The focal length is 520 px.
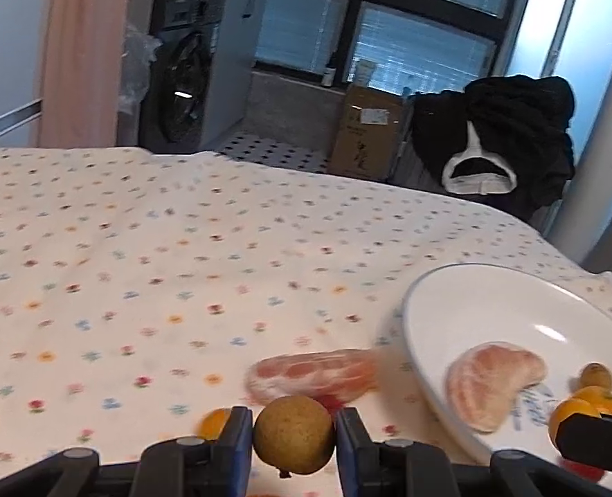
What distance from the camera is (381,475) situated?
100 mm

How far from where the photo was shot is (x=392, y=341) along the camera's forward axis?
0.311m

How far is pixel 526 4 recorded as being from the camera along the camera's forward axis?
2195mm

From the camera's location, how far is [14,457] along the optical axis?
0.184 meters

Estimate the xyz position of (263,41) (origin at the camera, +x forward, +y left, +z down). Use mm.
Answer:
(2723, 232, -1162)

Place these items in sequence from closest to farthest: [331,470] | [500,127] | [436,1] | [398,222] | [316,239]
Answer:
[331,470] < [316,239] < [398,222] < [500,127] < [436,1]

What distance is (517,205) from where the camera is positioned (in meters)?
1.186

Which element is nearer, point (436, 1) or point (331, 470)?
point (331, 470)

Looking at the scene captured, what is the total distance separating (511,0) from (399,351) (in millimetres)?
2654

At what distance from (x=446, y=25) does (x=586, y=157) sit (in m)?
1.603

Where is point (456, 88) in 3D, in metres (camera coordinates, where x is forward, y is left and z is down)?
(2.666, -0.824, -0.889)

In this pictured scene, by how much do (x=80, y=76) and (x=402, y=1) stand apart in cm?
196.3

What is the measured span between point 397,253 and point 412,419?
185 mm

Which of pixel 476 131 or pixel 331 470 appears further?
pixel 476 131

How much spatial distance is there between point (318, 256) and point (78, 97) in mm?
961

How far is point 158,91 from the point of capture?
5.312ft

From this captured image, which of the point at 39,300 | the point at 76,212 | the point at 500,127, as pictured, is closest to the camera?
the point at 39,300

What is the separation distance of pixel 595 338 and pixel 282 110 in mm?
2623

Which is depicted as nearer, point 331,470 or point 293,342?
point 331,470

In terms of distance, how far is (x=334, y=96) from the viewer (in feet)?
8.714

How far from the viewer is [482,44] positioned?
8.243 feet

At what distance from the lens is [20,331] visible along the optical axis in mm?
248

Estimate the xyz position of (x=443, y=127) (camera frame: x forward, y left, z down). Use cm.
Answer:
(118.9, -32.9, -29.6)
